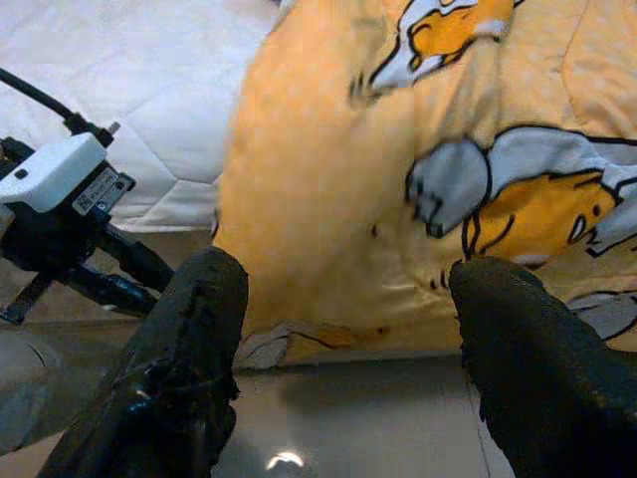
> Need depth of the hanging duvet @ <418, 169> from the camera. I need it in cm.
39 cm from the camera.
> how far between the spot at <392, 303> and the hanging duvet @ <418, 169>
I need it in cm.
That's roughly 18 cm.
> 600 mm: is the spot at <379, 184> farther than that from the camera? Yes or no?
no
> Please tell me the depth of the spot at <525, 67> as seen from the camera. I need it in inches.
Maybe 15 in.
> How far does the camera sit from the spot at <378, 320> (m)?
0.52 m from the camera.
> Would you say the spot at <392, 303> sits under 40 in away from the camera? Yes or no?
yes
